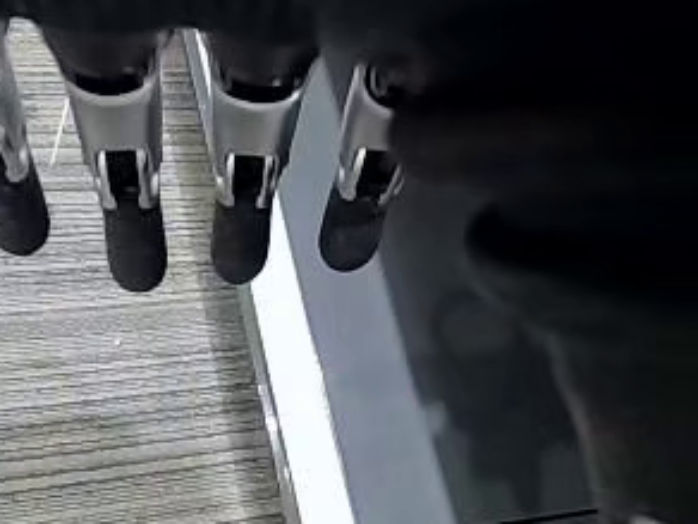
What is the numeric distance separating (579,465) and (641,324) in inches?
19.29

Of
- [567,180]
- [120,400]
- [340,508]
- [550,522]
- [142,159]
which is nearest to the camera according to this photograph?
[567,180]

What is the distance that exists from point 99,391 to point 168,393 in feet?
0.18

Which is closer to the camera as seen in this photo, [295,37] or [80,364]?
[295,37]

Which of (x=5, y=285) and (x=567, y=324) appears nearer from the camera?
(x=567, y=324)

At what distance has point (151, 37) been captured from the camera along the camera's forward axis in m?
0.13

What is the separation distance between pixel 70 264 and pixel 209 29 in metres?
0.56

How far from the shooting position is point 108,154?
0.16 m

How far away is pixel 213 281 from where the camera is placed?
648 millimetres

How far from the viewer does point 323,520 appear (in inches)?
16.97

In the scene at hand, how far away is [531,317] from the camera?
69 millimetres

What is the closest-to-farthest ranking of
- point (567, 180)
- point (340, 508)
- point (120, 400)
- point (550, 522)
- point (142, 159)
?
point (567, 180) < point (142, 159) < point (340, 508) < point (550, 522) < point (120, 400)

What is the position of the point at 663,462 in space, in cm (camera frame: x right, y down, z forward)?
(2.6, 1.7, 6.6)

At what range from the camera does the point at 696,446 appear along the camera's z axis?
64 millimetres

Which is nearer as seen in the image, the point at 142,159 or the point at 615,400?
the point at 615,400

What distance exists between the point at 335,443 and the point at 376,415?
1.45 inches

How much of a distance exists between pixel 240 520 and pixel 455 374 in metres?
0.20

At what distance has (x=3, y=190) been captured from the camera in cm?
14.9

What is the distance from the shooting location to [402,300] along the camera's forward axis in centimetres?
52.7

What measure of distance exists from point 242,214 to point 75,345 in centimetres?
44.4

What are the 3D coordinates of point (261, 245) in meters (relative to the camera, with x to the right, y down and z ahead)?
(-0.022, -0.004, 0.189)

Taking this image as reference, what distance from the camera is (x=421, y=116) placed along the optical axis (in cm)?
6.7

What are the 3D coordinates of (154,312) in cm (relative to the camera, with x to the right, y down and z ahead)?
(-16.1, 3.9, 61.2)
